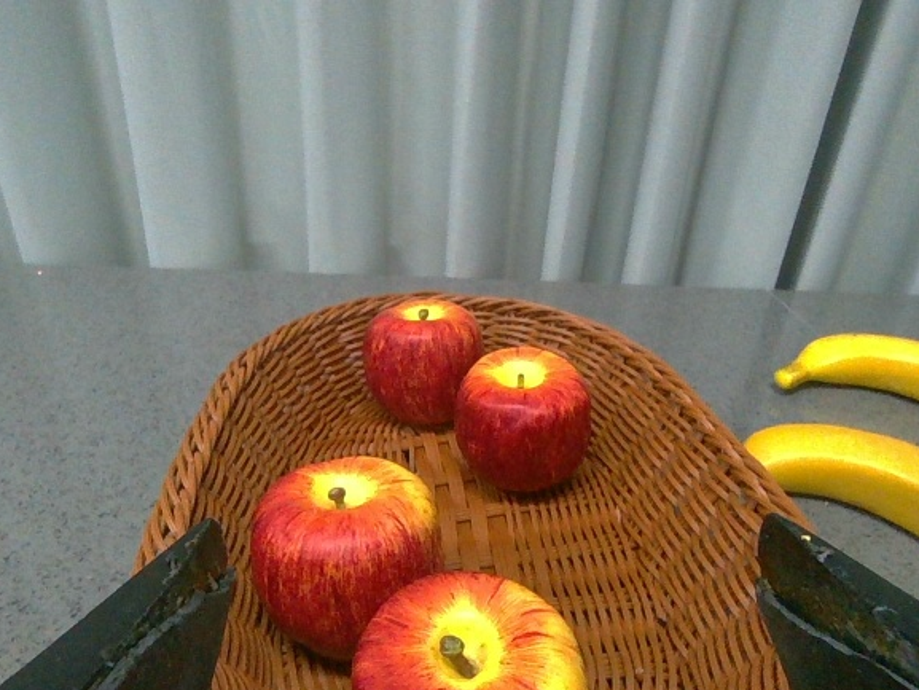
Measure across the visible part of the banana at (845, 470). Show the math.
Physical span ~ 4.0 cm
Opposite edges: (836, 498), (860, 431)
Apparent span = sqrt((860 - 836)**2 + (498 - 431)**2) = 71 px
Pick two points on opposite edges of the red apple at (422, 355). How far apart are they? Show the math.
Physical span ~ 7.3 cm
Opposite edges: (422, 300), (422, 424)
Apparent span = 424 - 300 = 124 px
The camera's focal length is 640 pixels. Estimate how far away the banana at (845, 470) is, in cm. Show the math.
Depth = focal length * physical span / apparent span = 640 * 4.0 / 71 = 36.1 cm
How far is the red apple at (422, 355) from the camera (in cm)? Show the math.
Depth = focal length * physical span / apparent span = 640 * 7.3 / 124 = 37.7 cm
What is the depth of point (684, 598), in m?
0.259
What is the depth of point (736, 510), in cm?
25.6
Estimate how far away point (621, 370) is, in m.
0.359
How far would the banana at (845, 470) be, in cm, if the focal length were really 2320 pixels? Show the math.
Depth = focal length * physical span / apparent span = 2320 * 4.0 / 71 = 130.7 cm
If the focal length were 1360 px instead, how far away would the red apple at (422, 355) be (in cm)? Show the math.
Depth = focal length * physical span / apparent span = 1360 * 7.3 / 124 = 80.1 cm
